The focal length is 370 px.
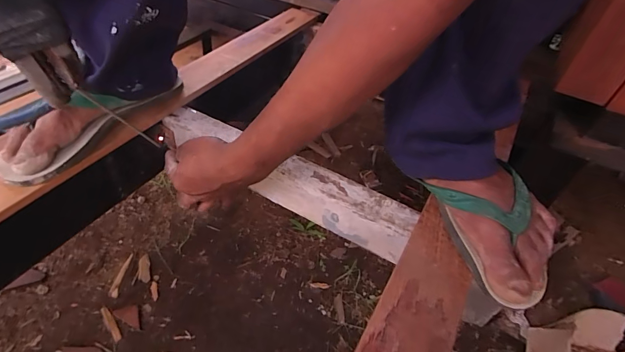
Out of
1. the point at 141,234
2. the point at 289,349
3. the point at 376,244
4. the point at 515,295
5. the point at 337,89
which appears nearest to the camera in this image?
the point at 337,89

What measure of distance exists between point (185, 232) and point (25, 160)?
0.856 metres

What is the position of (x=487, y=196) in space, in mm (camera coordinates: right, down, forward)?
(161, 19, 360)

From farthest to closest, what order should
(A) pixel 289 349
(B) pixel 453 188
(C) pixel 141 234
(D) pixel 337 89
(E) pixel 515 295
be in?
(C) pixel 141 234 > (A) pixel 289 349 > (B) pixel 453 188 > (E) pixel 515 295 > (D) pixel 337 89

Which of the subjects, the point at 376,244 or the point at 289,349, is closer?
the point at 376,244

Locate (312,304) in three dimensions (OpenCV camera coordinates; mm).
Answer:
(-3, 370, 1076)

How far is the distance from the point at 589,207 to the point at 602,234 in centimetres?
11.8

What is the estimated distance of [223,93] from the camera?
2.146ft

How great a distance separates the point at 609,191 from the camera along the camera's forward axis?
148.0 cm

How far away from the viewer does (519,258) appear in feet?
1.142

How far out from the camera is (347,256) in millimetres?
1207

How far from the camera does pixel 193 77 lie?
1.799 feet

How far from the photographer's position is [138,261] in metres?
1.083

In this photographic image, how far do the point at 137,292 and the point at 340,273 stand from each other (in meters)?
0.599

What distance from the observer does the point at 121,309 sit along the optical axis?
0.969m

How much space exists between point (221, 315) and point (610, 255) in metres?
1.254

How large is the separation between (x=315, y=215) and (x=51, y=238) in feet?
1.040

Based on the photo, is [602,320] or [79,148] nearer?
[79,148]

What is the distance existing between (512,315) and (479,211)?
2.972ft

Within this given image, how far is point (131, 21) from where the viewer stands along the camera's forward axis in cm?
34.7

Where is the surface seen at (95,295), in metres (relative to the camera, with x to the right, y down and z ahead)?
(-0.607, 0.331, 0.984)

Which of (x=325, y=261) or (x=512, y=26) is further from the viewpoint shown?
(x=325, y=261)

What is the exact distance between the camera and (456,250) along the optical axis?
369mm
